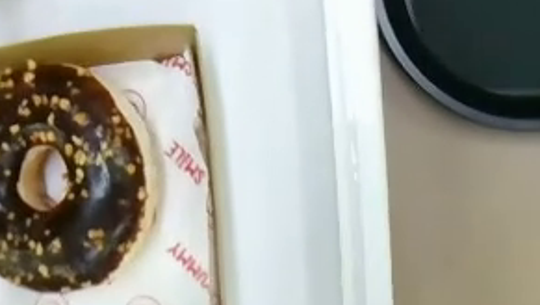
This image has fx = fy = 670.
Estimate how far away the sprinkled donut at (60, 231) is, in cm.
26.9
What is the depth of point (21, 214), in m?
0.261
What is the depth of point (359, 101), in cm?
24.8
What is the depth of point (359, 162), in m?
0.251
